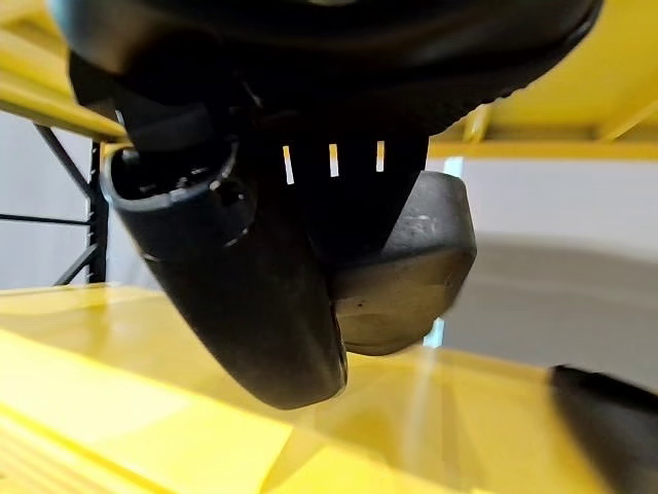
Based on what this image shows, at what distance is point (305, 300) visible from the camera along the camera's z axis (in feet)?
0.242

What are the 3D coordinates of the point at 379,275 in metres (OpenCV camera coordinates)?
(0.014, 0.005, 0.082)

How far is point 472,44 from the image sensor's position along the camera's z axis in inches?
1.87

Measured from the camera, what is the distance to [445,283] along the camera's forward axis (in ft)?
0.291

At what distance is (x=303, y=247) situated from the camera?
0.071 m

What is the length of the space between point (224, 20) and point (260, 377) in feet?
0.249

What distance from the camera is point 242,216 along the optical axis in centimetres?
5.7

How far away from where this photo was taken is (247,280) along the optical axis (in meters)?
0.063

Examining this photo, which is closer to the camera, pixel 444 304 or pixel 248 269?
pixel 248 269

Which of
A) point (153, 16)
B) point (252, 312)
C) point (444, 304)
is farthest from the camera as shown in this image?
point (444, 304)

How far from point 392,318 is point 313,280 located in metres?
0.038

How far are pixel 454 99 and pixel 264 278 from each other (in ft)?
0.165

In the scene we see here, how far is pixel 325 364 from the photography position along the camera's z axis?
88 millimetres

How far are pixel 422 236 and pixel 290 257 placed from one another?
0.121ft

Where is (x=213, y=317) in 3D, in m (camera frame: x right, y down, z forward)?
(-0.025, 0.013, 0.068)

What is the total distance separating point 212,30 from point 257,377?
0.244 feet

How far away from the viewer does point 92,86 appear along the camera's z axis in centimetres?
5.2

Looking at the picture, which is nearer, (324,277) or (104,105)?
(104,105)

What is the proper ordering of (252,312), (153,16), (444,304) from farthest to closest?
(444,304), (252,312), (153,16)

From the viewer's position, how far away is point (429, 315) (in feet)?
0.334

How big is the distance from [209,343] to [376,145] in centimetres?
7.4

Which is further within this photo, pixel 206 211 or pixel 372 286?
pixel 372 286

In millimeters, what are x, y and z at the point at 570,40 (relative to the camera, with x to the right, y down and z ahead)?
(38, -34, 48)
